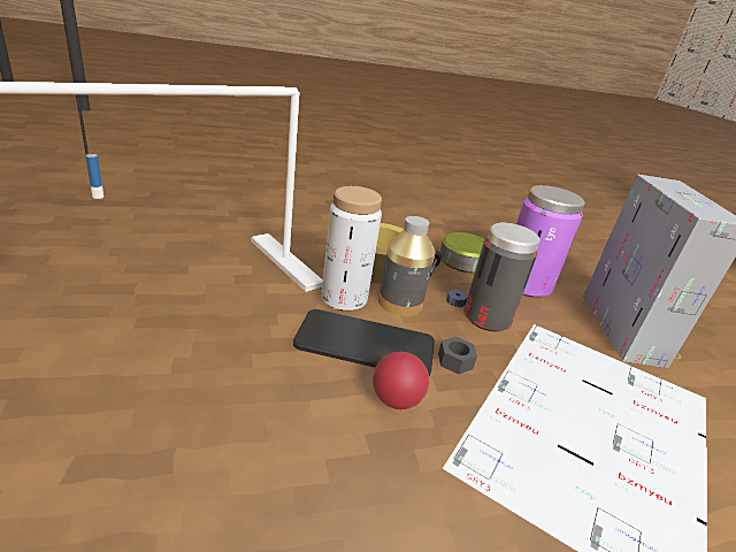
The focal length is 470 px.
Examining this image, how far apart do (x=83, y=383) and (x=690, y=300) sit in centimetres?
66.2

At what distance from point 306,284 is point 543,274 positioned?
343mm

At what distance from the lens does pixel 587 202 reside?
1153 mm

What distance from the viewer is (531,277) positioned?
68.8cm

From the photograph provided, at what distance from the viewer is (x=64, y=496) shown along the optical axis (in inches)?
13.84

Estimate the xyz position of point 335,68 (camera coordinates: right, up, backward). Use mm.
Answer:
(-187, 1187, -2679)

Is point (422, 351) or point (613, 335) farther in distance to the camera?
point (613, 335)

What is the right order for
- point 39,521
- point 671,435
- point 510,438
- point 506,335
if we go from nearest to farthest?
point 39,521, point 510,438, point 671,435, point 506,335

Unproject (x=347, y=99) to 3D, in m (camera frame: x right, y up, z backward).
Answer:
(-0.082, 0.717, -1.903)

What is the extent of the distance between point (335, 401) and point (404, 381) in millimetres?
78

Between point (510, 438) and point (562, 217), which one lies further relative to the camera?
point (562, 217)

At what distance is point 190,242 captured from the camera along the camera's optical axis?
711mm

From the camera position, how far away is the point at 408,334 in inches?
22.55

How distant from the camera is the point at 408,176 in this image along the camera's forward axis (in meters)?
1.138

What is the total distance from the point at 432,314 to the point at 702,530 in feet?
1.138

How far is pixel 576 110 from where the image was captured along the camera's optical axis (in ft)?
8.340

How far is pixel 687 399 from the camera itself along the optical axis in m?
0.551

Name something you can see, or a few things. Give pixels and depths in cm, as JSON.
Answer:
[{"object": "bottle", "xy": [407, 269], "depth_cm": 58.3}, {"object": "phone", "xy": [360, 339], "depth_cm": 55.0}, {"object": "ball", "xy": [400, 381], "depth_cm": 44.2}]
